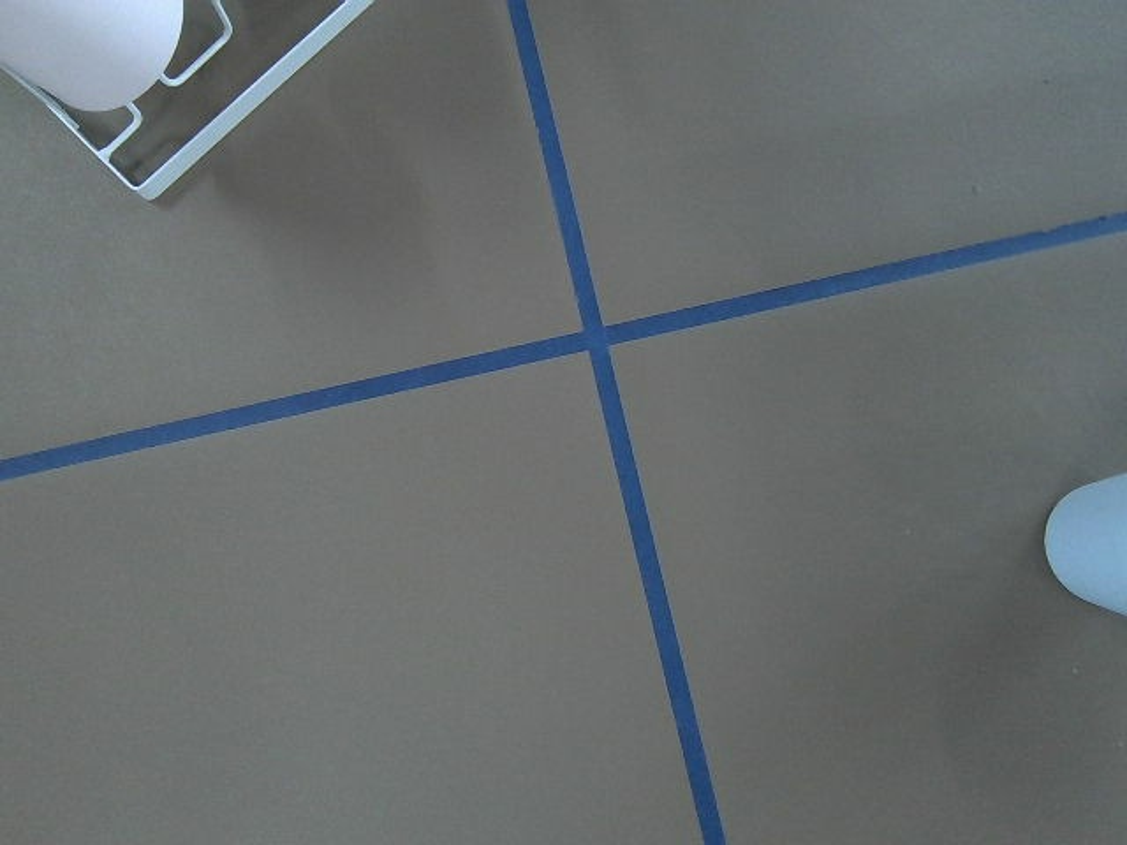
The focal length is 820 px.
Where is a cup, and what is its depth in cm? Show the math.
Pixel: (1092, 544)
Endpoints: (1084, 484), (1084, 601)
Apparent span = 601 - 484 = 117 px
True span ~ 5.5 cm
Depth = focal length * true span / apparent span = 820 * 5.5 / 117 = 38.5 cm
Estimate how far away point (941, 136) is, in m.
0.421
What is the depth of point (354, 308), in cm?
41.2
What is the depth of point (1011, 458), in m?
0.403
